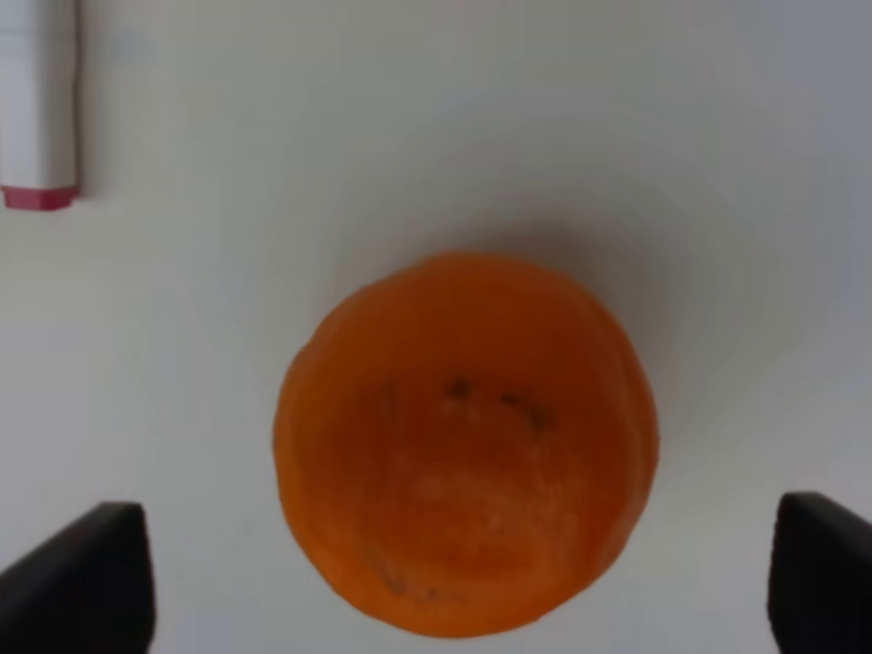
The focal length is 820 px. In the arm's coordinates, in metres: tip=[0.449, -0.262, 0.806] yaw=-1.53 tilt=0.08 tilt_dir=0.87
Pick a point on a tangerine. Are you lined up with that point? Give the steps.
Tangerine: at (466, 442)
Going straight down, the gripper lands at: (467, 451)
Gap right in the picture: about 0.000 m
Gap up in the picture: about 0.001 m
Picture right, in the arm's axes = (cos(yaw), sin(yaw)) = (cos(-1.53), sin(-1.53)) = (0.041, -0.999)
Picture up, in the arm's axes = (-sin(yaw), cos(yaw)) = (0.999, 0.041)
Move = gap right * picture right + gap up * picture up = 0.000 * (0.041, -0.999) + 0.001 * (0.999, 0.041) = (0.001, 0.000) m
Goal = tip + move = (0.449, -0.262) + (0.001, 0.000) = (0.450, -0.262) m
Distance to move = sqrt(0.001^2 + 0.000^2) = 0.001 m
Lined up (within 0.02 m)? 0.001 < 0.02, so yes
